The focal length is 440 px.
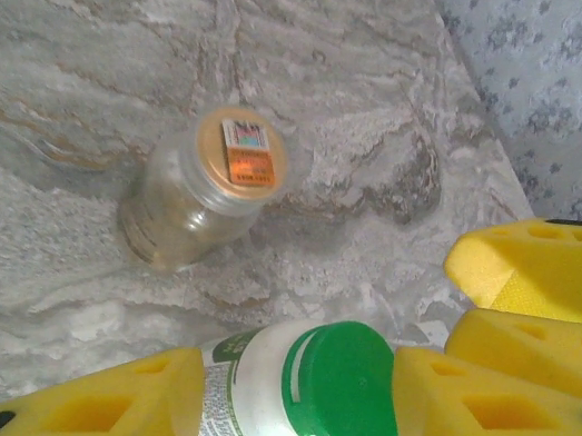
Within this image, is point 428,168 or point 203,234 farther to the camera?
point 428,168

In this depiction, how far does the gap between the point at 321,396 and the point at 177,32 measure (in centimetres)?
24.5

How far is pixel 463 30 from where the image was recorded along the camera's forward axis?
56.3cm

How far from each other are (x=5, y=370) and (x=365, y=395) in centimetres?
14.4

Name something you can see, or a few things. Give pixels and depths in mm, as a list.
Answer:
- jar (210, 190): 150 mm
- bottle (298, 390): 129 mm

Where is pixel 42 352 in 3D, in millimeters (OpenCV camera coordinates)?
(-105, 57, 184)

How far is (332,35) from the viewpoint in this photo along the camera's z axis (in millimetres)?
374

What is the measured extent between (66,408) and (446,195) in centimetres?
36.9

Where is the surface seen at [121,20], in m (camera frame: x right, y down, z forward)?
(-0.102, -0.119, 0.260)

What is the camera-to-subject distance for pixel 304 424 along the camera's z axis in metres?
0.128

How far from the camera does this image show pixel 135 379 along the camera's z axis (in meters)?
0.075

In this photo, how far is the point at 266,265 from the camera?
0.261 meters

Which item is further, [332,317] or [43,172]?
[332,317]

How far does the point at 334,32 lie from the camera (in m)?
0.377

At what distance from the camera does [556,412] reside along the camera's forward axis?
0.063m

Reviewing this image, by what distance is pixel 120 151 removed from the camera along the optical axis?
232 mm

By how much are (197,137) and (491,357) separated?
11.0 centimetres

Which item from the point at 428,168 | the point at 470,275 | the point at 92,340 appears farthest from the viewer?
the point at 428,168
